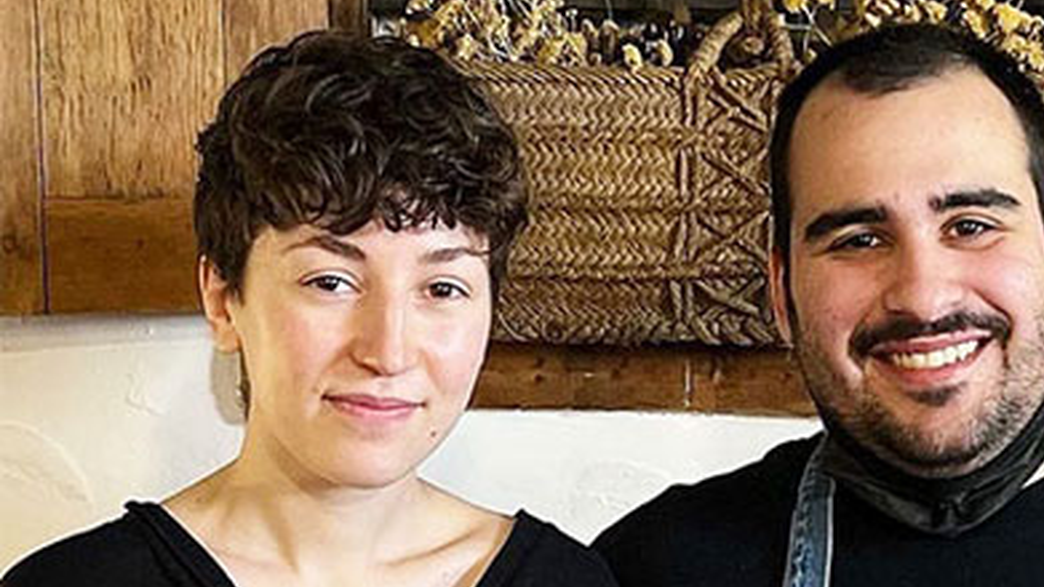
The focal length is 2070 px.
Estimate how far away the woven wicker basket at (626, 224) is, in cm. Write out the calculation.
Edge pixels: (473, 76), (781, 76)
True size ≈ 29.4 cm
Size in the image = 781 − 473 = 308 px
Depth = focal length × true size / size in the image = 2070 × 29.4 / 308 = 197.6 cm
